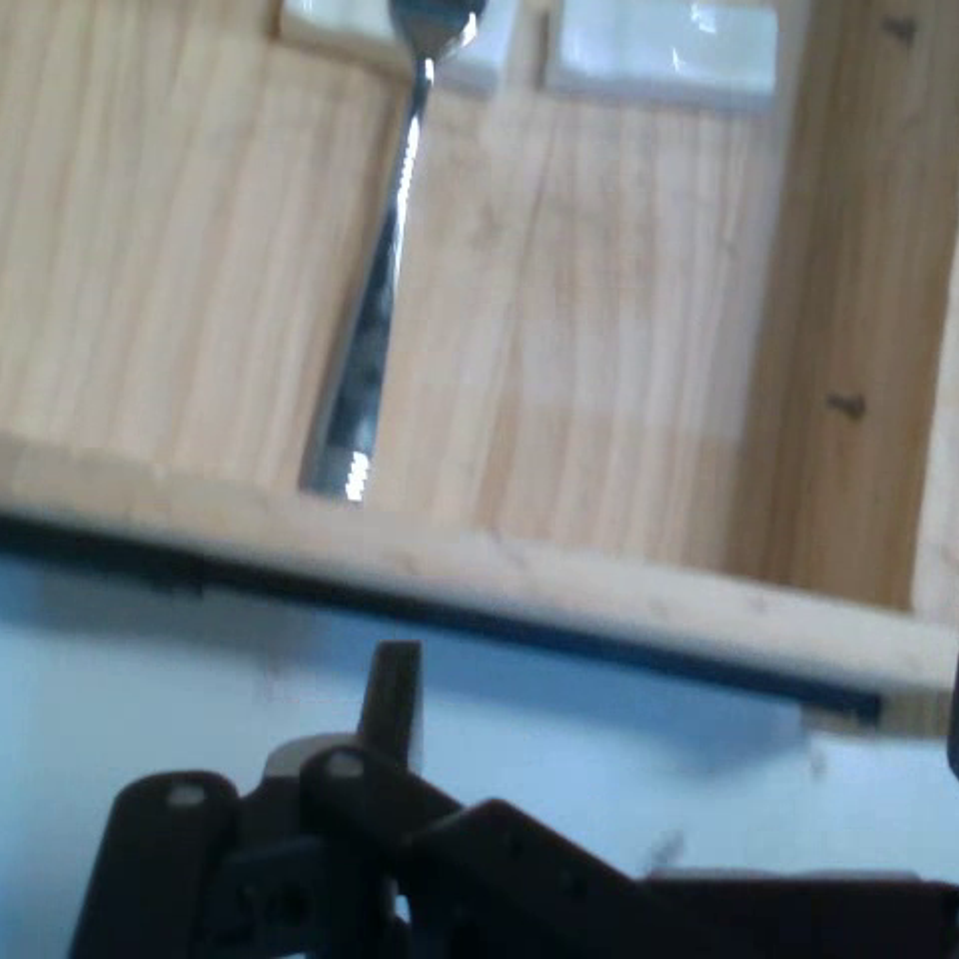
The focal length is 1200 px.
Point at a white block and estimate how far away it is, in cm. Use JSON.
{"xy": [706, 54], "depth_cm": 39.4}
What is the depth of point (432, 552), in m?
0.278
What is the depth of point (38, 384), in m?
0.366
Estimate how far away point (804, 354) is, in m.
0.390
